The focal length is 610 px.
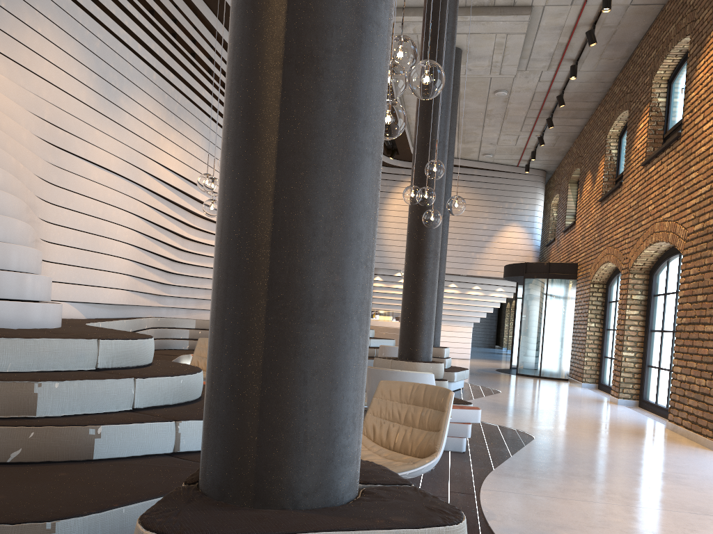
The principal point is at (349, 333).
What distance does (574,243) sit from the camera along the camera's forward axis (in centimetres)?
1504

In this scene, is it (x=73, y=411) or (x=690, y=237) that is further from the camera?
(x=690, y=237)

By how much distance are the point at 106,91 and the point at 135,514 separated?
5.55 m

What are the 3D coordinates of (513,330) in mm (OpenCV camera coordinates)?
(4617, -76, 17268)

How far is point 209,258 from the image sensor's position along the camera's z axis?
1036 cm

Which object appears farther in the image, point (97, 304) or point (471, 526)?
point (97, 304)

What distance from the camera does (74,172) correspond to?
19.8ft

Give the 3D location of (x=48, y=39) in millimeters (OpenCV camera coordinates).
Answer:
(-2705, -2647, 5518)

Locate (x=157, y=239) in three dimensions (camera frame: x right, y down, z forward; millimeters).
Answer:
(-2585, -1267, 8280)

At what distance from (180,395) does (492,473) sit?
2.50m

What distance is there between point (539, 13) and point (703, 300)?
5.52 metres

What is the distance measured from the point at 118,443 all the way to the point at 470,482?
8.35ft

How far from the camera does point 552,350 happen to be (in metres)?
14.5

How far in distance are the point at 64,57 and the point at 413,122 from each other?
10965mm

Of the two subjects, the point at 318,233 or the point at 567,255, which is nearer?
the point at 318,233

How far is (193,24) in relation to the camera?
8.57 m

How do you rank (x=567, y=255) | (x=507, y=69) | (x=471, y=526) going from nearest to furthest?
(x=471, y=526), (x=507, y=69), (x=567, y=255)

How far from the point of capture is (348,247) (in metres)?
1.31

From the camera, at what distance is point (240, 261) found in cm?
129

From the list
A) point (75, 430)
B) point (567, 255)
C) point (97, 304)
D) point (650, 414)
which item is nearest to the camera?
point (75, 430)

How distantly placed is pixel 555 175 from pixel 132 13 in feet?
48.9

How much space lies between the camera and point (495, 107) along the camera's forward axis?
45.9 feet

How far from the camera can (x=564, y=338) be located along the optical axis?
14437mm
